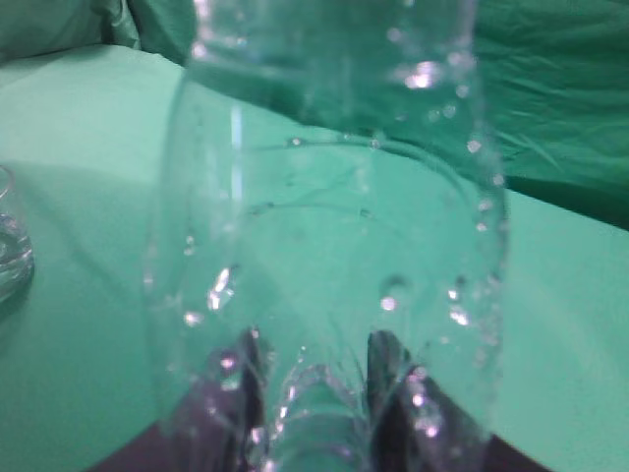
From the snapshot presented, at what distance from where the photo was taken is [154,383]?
279 millimetres

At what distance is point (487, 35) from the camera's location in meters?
0.44

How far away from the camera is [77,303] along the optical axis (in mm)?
330

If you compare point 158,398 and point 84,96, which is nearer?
point 158,398

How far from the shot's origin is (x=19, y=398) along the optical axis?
270 mm

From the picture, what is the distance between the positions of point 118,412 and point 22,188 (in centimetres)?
27.0

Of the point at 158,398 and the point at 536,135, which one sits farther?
the point at 536,135

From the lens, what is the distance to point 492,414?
265 mm

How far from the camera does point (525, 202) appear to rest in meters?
0.45

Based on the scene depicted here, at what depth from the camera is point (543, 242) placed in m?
0.40

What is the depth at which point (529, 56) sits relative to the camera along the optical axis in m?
0.42

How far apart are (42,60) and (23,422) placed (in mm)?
623

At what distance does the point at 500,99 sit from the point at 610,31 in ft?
0.34

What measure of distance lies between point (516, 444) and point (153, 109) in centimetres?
52.4

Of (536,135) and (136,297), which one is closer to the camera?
(136,297)

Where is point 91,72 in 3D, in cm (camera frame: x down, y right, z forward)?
(-20.7, -31.8, 68.8)

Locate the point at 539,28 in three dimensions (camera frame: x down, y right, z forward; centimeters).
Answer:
(-16.0, 18.6, 40.8)

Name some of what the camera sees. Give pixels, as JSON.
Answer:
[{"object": "bottle", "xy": [334, 247]}]
